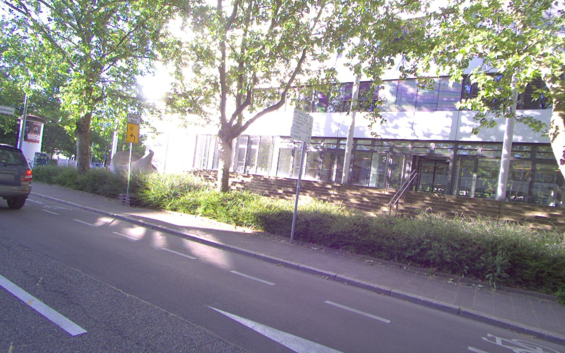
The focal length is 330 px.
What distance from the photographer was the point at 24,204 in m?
9.58

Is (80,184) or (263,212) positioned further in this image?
(80,184)

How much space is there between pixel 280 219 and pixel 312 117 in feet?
9.99

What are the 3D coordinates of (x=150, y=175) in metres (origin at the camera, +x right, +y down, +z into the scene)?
(-5.65, -0.05, 14.31)

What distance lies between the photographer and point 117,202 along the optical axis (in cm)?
1404

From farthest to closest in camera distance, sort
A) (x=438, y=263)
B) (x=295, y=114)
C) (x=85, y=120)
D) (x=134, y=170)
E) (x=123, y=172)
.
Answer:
1. (x=85, y=120)
2. (x=134, y=170)
3. (x=123, y=172)
4. (x=295, y=114)
5. (x=438, y=263)

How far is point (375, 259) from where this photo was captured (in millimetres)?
8018

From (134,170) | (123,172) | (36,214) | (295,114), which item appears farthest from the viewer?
(134,170)

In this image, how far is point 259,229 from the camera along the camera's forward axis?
1038cm

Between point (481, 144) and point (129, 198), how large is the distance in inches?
717

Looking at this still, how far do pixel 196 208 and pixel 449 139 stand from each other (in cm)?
1508

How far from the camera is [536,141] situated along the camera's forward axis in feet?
55.0

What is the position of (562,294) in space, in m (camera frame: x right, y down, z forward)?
(5.25, 2.12, 5.93)

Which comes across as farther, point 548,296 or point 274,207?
point 274,207

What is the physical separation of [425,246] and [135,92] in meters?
18.5

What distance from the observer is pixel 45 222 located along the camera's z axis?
27.8 ft

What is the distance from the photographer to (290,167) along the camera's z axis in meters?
25.2

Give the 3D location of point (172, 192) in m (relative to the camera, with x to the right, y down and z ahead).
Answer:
(-4.15, 0.60, 12.60)

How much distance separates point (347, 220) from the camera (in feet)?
29.7

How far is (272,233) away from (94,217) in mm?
5526

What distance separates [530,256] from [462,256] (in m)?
1.22

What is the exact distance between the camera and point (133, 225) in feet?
32.4

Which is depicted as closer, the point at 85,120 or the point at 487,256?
the point at 487,256
